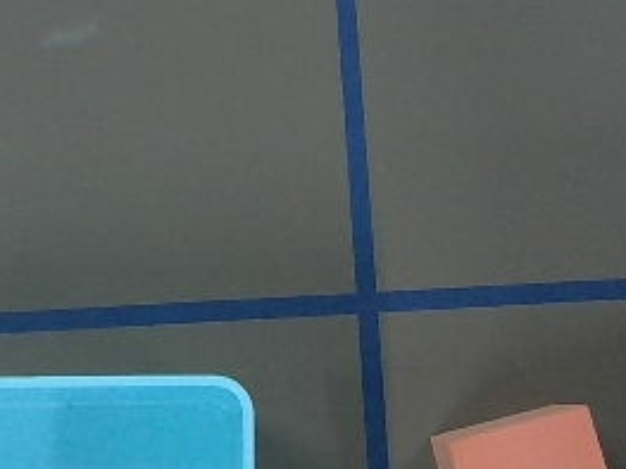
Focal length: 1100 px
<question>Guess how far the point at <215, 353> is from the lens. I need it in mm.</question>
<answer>540</answer>
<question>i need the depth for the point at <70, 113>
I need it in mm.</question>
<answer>553</answer>
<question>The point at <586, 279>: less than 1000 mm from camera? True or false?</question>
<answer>True</answer>
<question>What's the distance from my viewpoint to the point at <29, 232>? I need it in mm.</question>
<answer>545</answer>
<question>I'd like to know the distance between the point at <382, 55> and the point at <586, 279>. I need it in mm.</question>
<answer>151</answer>
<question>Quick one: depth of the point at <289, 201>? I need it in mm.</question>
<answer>551</answer>
